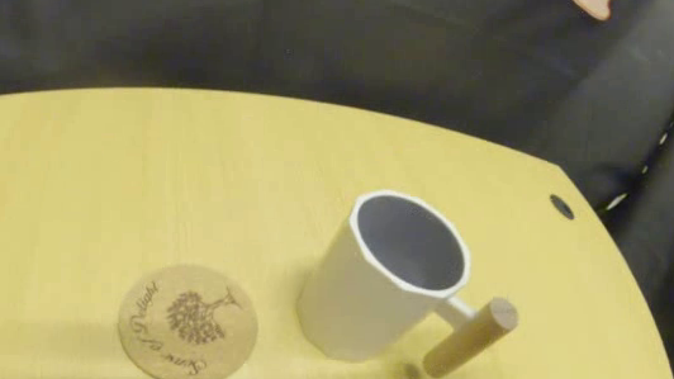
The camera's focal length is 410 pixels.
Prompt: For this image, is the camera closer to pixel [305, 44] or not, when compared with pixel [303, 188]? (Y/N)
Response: N

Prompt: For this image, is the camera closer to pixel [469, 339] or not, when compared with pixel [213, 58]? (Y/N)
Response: Y

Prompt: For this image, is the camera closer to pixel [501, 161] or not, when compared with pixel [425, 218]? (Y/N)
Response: N

